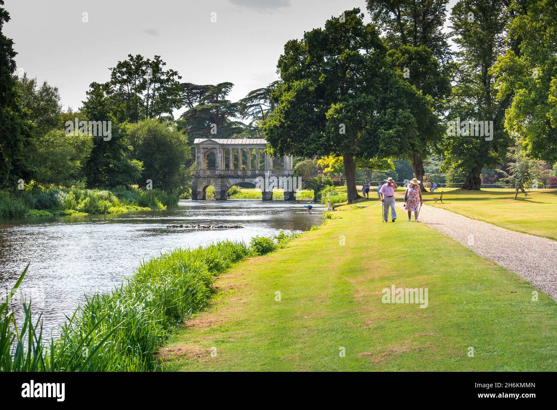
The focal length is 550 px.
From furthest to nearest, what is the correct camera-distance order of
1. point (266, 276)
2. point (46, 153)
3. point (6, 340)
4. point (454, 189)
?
point (454, 189), point (46, 153), point (266, 276), point (6, 340)

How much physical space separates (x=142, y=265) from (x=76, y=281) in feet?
6.67

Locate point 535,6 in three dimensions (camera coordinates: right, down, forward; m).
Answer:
(21.75, -16.75, 46.25)

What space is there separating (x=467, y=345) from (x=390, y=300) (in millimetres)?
3489

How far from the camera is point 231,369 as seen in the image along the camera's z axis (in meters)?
8.17

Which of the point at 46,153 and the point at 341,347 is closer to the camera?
the point at 341,347

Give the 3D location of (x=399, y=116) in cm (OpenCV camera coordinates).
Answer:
(1087, -791, 4912)

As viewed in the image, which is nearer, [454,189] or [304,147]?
[304,147]

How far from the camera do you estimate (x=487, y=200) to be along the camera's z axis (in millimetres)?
47031

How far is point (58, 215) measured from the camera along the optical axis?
148 feet

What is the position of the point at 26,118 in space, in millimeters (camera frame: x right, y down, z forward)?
(-21493, -7408, 46719)

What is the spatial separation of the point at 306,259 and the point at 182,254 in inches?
170

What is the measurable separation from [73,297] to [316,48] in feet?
139

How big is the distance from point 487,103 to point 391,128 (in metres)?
20.5

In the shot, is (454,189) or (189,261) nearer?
(189,261)

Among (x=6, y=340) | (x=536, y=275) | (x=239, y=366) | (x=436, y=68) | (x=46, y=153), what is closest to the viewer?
(x=6, y=340)

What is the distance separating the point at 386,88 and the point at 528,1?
583 inches

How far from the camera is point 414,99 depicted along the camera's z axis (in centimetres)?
5325

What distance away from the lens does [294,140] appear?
52.9 metres

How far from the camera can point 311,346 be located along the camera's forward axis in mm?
8883

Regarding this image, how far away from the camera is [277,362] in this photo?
27.1 feet

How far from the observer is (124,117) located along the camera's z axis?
75625mm

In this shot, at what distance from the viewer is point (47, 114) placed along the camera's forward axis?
56844mm
